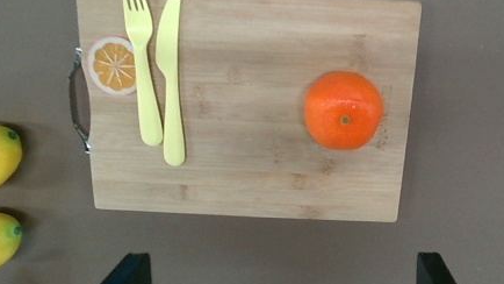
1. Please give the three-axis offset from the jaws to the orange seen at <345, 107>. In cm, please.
right 4 centimetres; up 3 centimetres; forward 23 centimetres
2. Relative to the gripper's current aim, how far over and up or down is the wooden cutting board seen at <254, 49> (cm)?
left 5 centimetres; up 8 centimetres
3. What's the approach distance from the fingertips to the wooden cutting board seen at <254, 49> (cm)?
28 centimetres
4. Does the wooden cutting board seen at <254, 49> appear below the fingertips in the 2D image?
no
